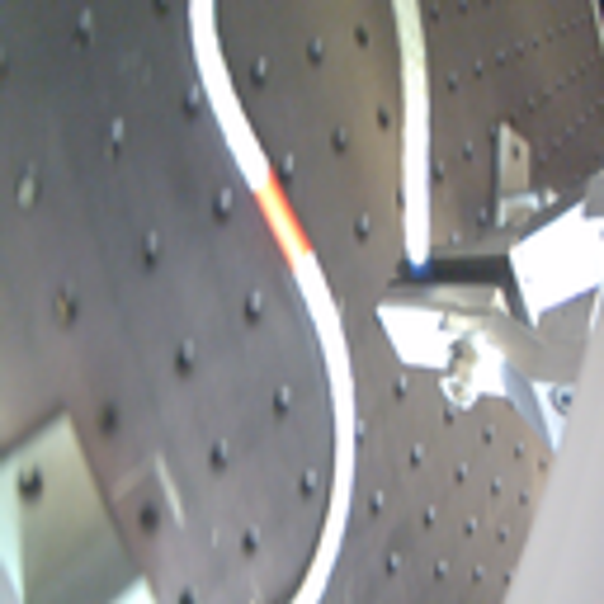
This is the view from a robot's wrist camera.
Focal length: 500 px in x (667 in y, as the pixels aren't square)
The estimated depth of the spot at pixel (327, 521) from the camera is seventeen centimetres.
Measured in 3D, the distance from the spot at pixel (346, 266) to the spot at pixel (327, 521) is seven centimetres.
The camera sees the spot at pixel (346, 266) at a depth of seventeen centimetres.
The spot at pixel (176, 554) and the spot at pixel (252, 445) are three centimetres apart.
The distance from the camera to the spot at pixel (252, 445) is fifteen centimetres.
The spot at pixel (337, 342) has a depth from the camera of seventeen centimetres.
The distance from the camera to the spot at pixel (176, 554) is thirteen centimetres.
